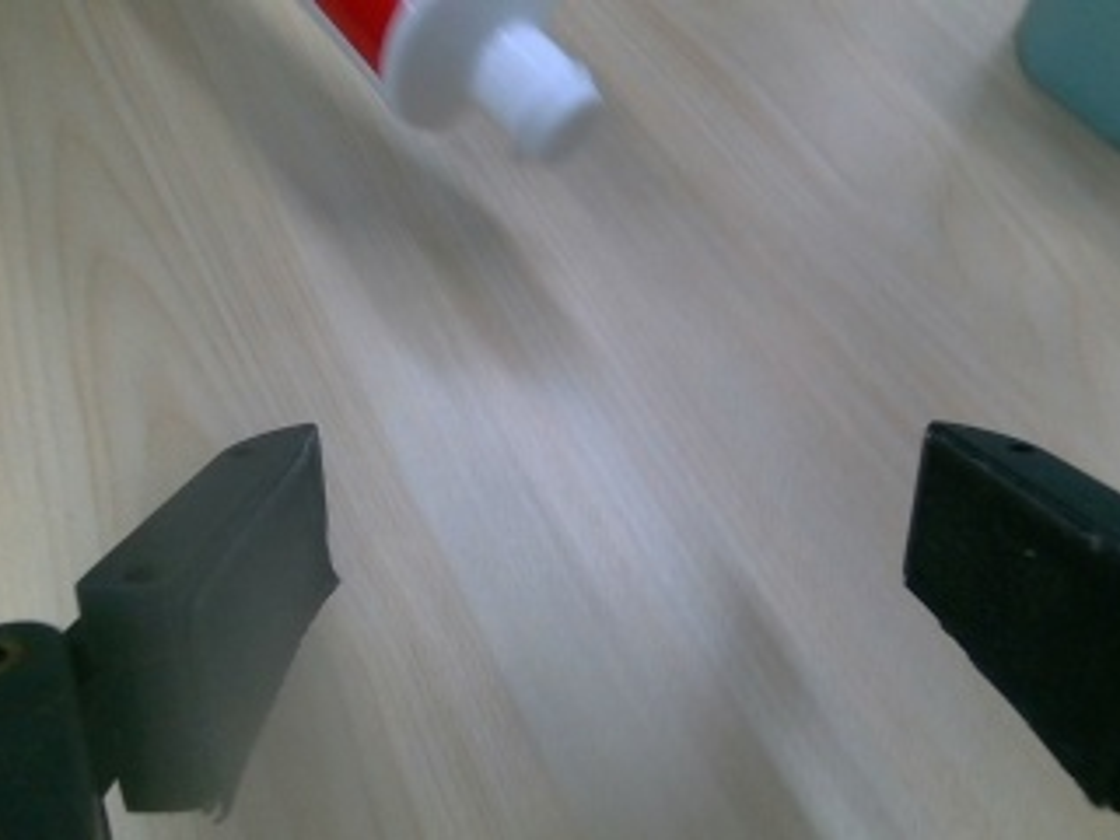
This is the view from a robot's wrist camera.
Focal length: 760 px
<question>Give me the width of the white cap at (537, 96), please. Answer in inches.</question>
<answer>0.6 inches</answer>
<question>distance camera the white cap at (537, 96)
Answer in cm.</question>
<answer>12.7 centimeters</answer>
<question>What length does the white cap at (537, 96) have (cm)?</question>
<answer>2.1 centimeters</answer>
